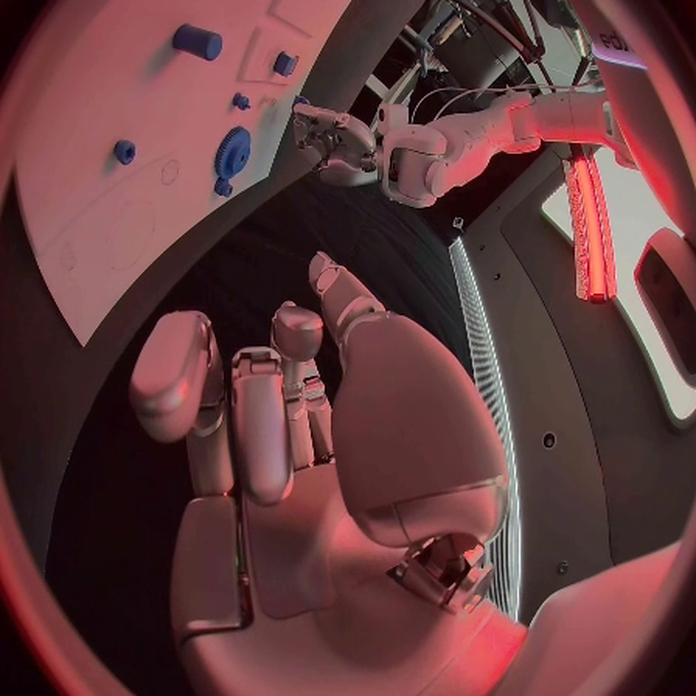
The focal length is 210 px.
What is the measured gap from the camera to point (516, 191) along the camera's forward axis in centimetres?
182.4

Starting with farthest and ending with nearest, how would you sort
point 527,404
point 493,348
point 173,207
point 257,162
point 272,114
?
point 493,348 → point 527,404 → point 257,162 → point 272,114 → point 173,207

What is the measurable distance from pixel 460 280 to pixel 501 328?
2.670 ft

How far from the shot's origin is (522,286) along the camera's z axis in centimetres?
144.0

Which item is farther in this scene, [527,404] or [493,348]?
[493,348]

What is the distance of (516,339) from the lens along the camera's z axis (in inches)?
53.06

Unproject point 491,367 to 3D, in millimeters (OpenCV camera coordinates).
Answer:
(1151, 131, 1448)

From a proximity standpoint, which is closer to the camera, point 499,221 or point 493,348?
point 493,348

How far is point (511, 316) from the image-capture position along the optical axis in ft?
4.769

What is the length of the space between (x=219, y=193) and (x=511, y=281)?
7.179 feet

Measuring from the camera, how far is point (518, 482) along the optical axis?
3.107ft

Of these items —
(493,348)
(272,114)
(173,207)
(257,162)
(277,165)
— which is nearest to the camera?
(173,207)

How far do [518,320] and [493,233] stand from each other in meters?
1.114

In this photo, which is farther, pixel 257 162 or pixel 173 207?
pixel 257 162

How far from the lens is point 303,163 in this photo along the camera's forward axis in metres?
0.536

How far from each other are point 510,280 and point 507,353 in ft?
2.088

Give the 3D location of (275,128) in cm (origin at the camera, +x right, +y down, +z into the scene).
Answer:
(-12.2, -29.3, 26.2)

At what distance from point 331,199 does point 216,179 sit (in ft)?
3.727

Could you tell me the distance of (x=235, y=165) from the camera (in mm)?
209

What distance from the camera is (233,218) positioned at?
353 millimetres

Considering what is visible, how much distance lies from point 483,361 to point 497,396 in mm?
309

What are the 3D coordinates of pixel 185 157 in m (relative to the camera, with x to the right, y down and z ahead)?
(-0.168, -0.156, 0.141)

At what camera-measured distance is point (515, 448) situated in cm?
106.1
